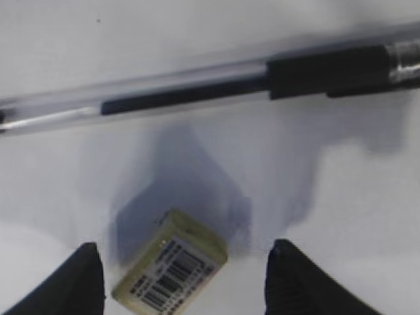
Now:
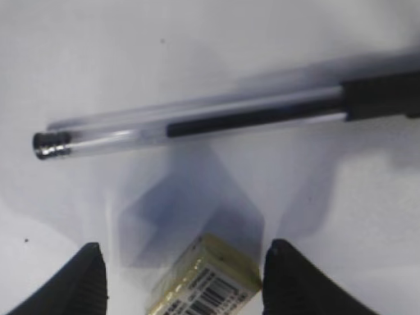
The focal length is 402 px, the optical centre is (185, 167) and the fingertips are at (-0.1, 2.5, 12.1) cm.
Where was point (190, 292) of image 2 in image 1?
[157, 266]
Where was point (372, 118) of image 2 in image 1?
[295, 97]
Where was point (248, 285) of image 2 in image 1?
[215, 258]
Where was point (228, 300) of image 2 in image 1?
[194, 274]
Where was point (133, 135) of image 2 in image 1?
[69, 113]
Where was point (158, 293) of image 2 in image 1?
[124, 270]
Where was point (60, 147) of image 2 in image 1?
out of view
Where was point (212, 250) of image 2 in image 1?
[179, 223]
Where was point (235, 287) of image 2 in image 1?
[201, 260]
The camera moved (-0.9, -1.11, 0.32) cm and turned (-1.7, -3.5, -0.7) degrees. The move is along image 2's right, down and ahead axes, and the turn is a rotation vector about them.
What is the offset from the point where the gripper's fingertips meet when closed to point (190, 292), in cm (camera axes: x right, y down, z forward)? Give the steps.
In image 1: (157, 266)
Lens distortion: small
Corrected for the turn = (157, 266) rotated by (1.7, 3.5, 0.7) degrees = (181, 253)
Shift in y = 253 - 292 = -39 px
Pixels from centre = 253 - 167 = 86 px
Depth = (focal length × move down - pixels from centre × move ahead) / shift = (402 × (-1.11) - 86 × 0.32) / (-39) = (-446.22 - 27.52) / (-39) = -473.74 / (-39) = 12.1 cm
Right of the camera = (x - centre x) × depth / focal length = (190 - 185) × 12.1 / 402 = 0.2 cm
Down from the camera = (y - centre y) × depth / focal length = (292 - 167) × 12.1 / 402 = 3.8 cm
From the fingertips = (right, down, depth) - fingertips = (0.2, 3.8, 12.1) - (-0.1, 2.5, 12.1) = (0.3, 1.3, 0.0) cm
Between the fingers? maybe
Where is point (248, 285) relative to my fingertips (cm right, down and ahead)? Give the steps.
In image 1: (215, 258)
Lens distortion: small
Corrected for the turn = (215, 258) rotated by (1.7, 3.5, 0.7) degrees = (239, 247)
Shift in y = 247 - 285 = -38 px
Pixels from centre = 247 - 167 = 80 px
Depth = (focal length × move down - pixels from centre × move ahead) / shift = (402 × (-1.11) - 80 × 0.32) / (-38) = (-446.22 - 25.6) / (-38) = -471.82 / (-38) = 12.4 cm
Right of the camera = (x - centre x) × depth / focal length = (248 - 185) × 12.4 / 402 = 1.9 cm
Down from the camera = (y - centre y) × depth / focal length = (285 - 167) × 12.4 / 402 = 3.6 cm
From the fingertips = (right, down, depth) - fingertips = (1.9, 3.6, 12.4) - (-0.1, 2.5, 12.1) = (2.0, 1.1, 0.3) cm
Between the fingers? maybe
